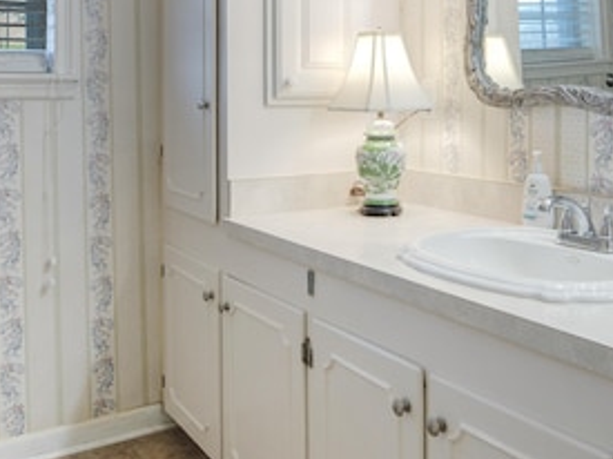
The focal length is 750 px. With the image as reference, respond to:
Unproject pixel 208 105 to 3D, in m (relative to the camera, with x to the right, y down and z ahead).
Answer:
(-0.28, -0.36, 2.12)

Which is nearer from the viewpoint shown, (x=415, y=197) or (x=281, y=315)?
(x=281, y=315)

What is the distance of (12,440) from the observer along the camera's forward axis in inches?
96.9

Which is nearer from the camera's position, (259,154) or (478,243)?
(478,243)

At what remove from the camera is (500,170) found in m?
1.99

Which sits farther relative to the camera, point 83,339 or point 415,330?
point 83,339

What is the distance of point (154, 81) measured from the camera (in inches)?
99.2

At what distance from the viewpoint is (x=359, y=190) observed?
2195mm

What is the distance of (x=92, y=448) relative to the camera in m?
2.57

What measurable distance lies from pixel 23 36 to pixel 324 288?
4.45 ft

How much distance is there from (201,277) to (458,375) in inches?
44.2

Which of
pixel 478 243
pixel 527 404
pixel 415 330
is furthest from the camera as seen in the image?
pixel 478 243

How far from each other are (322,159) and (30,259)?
0.98 m

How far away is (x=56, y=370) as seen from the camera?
251 cm

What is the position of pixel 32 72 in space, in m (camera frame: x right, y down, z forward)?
(-0.86, -0.50, 2.33)

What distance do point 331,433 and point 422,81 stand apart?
109 centimetres

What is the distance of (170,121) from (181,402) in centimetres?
90

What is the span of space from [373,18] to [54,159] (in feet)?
3.62

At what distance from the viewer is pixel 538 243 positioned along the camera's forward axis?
1635 mm

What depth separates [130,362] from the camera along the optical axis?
264 cm

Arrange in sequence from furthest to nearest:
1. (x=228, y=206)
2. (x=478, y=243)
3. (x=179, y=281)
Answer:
(x=179, y=281)
(x=228, y=206)
(x=478, y=243)

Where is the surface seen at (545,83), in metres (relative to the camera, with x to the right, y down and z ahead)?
(0.60, -0.37, 1.82)

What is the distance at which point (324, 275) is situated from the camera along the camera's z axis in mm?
1667
